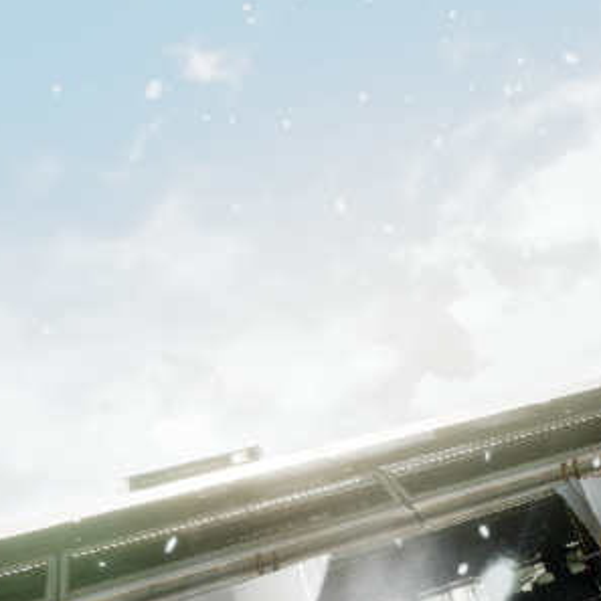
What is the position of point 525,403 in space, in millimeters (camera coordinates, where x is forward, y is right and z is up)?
(10387, 3674, -1770)

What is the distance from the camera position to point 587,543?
21.3ft

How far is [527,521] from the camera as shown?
45.2ft

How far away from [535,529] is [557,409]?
6.31m

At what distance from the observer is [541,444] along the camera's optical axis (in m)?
12.4

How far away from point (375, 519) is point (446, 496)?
0.85m

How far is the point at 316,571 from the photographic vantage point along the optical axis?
509cm

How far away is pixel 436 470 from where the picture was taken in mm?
11760

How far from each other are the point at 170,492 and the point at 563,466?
5148mm

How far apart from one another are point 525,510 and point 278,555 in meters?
9.40

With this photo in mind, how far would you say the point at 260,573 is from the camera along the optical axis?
5865 mm

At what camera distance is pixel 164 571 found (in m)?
6.04

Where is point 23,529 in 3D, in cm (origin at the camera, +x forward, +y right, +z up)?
(829, -365, -308)

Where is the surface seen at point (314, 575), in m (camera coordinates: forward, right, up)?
(5.08, 0.12, -2.29)

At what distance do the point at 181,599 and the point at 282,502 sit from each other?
2.11 metres

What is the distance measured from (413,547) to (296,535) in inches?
297

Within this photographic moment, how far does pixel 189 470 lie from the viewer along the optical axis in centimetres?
1163

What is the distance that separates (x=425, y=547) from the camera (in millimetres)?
13060
